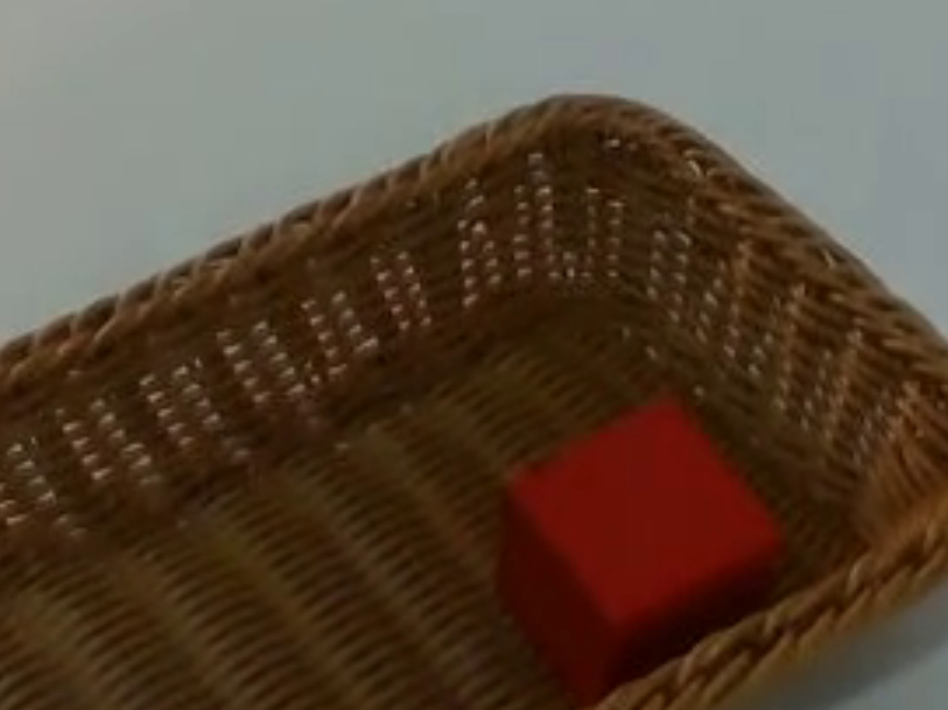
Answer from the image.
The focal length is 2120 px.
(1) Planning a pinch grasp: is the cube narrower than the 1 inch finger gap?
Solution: no
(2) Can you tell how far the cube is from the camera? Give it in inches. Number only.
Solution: 19.6
